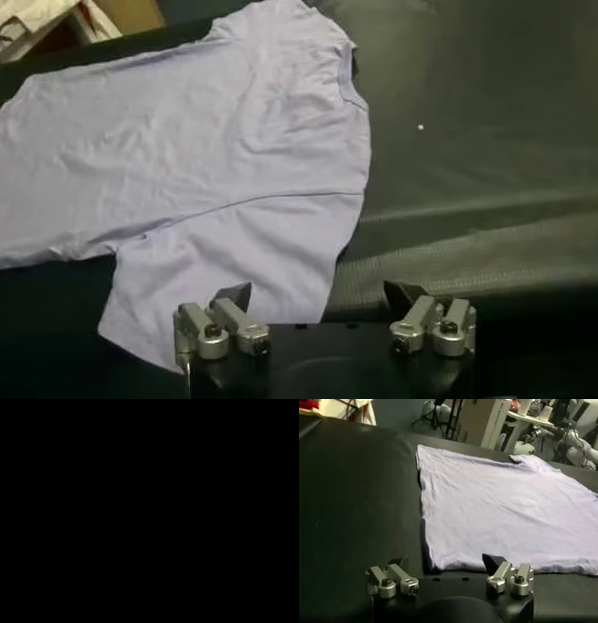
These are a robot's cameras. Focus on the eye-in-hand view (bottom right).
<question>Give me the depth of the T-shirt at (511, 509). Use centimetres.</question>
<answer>44.5 centimetres</answer>
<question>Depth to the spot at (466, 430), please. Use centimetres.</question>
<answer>175.1 centimetres</answer>
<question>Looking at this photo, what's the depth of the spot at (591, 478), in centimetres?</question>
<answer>74.2 centimetres</answer>
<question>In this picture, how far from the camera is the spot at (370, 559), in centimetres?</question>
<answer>25.7 centimetres</answer>
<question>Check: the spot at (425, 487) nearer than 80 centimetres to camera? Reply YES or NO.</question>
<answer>YES</answer>
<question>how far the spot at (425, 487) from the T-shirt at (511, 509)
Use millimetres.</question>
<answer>195 millimetres</answer>
